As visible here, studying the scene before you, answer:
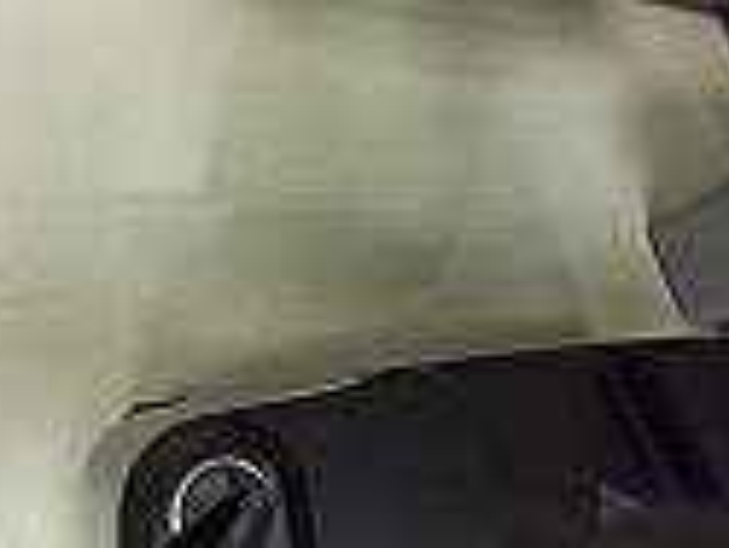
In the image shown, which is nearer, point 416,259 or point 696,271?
point 416,259

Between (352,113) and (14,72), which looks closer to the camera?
(14,72)

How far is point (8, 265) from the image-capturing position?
55.2 centimetres

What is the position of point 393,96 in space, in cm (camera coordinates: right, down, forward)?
(4.5, -28.1, 83.6)

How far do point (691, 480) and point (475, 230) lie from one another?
1.490 feet

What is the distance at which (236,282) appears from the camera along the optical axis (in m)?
0.64

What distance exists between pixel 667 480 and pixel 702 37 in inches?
49.01

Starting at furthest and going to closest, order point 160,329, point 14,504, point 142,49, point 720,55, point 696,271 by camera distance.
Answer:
point 720,55
point 696,271
point 142,49
point 160,329
point 14,504

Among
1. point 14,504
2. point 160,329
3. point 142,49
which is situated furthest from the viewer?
point 142,49

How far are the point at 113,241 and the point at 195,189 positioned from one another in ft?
0.39

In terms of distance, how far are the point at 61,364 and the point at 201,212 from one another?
0.23m

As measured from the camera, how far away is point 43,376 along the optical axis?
52.7 centimetres

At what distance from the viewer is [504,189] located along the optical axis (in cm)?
85.7

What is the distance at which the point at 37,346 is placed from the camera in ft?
1.75

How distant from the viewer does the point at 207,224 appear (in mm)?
649

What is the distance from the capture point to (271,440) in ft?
1.00

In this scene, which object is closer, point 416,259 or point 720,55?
point 416,259

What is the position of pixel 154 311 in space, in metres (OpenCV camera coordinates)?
(-0.236, 0.043, 0.588)

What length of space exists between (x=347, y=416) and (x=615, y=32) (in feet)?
3.75

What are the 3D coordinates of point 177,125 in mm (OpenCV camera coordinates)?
(-243, -193, 681)

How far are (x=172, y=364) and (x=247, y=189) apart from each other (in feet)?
0.80

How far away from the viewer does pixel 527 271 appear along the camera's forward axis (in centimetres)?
81.6

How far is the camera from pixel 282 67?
0.77 meters
